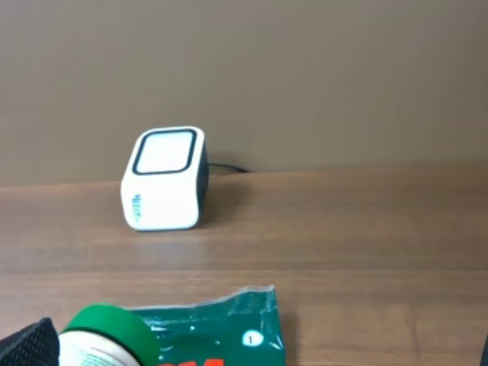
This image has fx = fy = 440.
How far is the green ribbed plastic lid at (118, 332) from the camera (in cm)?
28.8
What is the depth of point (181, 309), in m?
0.36
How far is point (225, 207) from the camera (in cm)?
55.4
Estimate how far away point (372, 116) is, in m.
0.59
